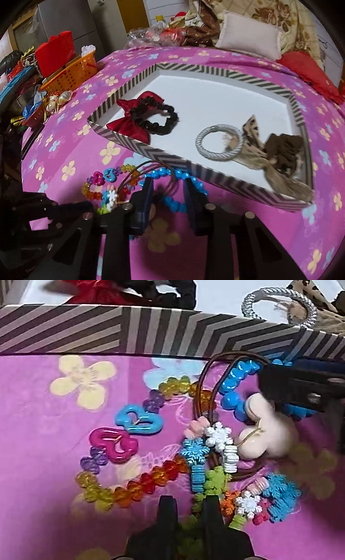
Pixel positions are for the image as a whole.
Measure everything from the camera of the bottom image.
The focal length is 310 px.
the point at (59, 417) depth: 14.9 cm
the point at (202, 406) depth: 16.3 cm
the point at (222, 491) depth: 13.8 cm
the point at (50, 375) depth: 16.2 cm
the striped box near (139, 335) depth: 16.2 cm
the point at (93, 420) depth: 15.2 cm
